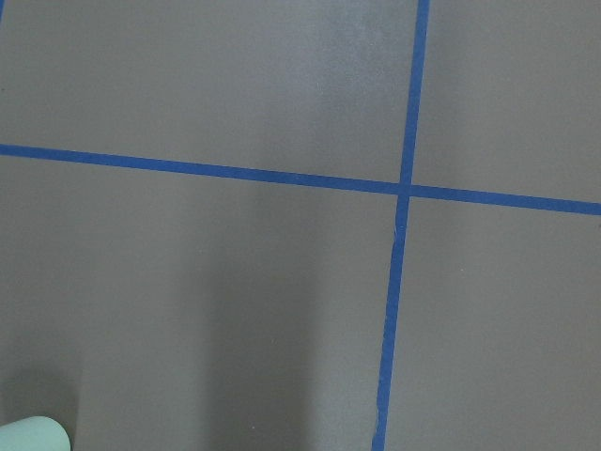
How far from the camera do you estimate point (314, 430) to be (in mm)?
365

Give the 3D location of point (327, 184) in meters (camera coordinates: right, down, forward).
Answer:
(0.023, -0.034, 0.378)

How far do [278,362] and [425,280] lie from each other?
5.65 inches

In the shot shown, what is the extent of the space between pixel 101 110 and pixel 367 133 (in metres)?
0.241

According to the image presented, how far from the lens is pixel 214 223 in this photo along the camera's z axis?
381 mm

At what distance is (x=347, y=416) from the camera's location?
36.4cm

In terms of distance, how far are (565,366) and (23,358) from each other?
466mm

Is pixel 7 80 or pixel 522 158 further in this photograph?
pixel 7 80

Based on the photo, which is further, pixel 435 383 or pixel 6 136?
pixel 6 136

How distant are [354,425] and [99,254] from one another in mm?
266

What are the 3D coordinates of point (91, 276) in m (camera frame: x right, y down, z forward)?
(-0.185, 0.047, 0.384)

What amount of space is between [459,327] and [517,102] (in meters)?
0.199

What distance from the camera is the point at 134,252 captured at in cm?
38.3

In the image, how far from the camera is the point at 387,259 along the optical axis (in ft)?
1.216

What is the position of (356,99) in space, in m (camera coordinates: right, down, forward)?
(0.049, -0.110, 0.381)

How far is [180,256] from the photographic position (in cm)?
38.1

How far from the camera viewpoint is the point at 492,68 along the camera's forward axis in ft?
1.235

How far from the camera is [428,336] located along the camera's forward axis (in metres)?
0.364

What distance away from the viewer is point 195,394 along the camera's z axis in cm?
37.2

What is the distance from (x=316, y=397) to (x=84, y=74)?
1.167 ft
